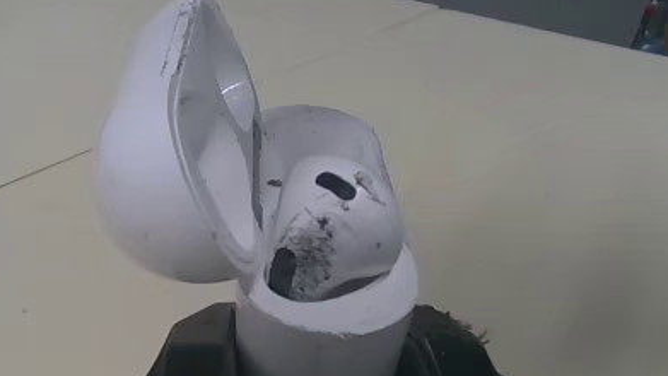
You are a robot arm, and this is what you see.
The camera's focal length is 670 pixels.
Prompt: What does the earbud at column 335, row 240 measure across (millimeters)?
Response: 14 mm

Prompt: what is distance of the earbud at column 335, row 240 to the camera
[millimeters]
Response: 70 mm

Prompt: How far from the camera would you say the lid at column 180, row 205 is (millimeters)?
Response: 64 mm

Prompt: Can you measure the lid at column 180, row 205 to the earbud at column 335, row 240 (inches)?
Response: 0.7 in

